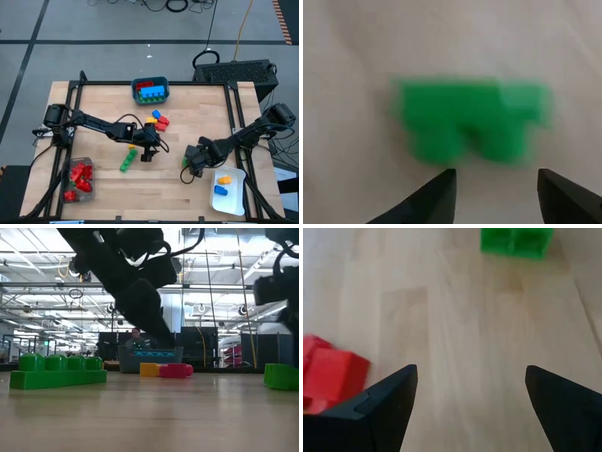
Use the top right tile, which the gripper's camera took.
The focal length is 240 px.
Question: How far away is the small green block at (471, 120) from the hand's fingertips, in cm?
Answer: Right now, the small green block at (471, 120) is 2.9 cm from the gripper tips.

